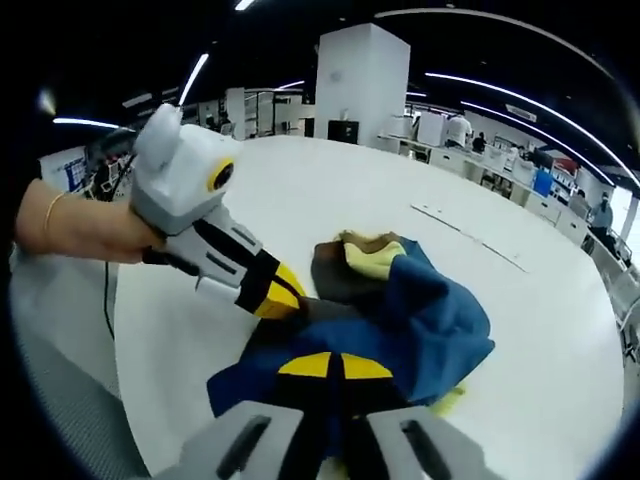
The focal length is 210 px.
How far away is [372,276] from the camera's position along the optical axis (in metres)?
0.21

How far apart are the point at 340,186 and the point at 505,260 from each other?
0.41 m

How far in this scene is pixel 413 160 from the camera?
3.061 feet

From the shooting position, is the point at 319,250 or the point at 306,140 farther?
the point at 306,140

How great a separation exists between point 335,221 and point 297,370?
29.4cm

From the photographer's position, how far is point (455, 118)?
2.91 metres

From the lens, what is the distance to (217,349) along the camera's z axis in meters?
0.16

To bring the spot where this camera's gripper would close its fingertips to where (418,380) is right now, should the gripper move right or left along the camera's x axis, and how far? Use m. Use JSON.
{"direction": "right", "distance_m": 0.039}

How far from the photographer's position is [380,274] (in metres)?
0.21

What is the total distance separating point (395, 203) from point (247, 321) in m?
0.38

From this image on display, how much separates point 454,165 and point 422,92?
4.88m

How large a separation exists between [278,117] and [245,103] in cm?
115.9

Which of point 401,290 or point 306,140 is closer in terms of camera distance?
point 401,290

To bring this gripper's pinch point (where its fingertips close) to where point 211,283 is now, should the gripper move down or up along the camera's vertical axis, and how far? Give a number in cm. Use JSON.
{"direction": "up", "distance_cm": 3.6}

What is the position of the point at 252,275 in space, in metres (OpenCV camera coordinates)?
(-0.062, 0.016, 0.159)

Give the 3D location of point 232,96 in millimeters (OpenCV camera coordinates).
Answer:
(-2829, -4579, 4277)

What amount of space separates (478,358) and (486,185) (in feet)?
16.07

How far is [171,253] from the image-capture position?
113 millimetres

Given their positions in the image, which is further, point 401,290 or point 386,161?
point 386,161

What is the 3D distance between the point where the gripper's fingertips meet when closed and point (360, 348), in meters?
0.02

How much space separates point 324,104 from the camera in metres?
2.53

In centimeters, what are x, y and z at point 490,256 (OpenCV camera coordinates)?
(28.7, 0.1, 30.1)

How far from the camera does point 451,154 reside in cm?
175.8

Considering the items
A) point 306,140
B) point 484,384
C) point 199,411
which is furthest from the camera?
point 306,140

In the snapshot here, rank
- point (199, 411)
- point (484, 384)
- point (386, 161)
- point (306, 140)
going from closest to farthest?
point (199, 411) → point (484, 384) → point (386, 161) → point (306, 140)

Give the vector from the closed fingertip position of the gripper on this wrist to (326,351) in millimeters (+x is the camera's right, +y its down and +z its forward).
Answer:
(-14, 11, 8)

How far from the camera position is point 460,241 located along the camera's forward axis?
1.095ft
